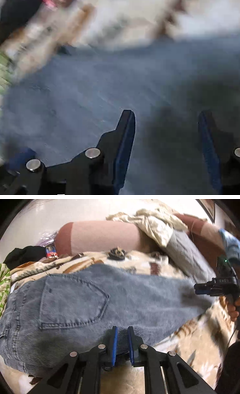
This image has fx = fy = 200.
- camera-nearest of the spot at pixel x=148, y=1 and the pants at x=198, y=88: The pants at x=198, y=88.
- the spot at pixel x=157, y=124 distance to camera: 7.5 inches.
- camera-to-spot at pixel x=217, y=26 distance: 7.3 inches.
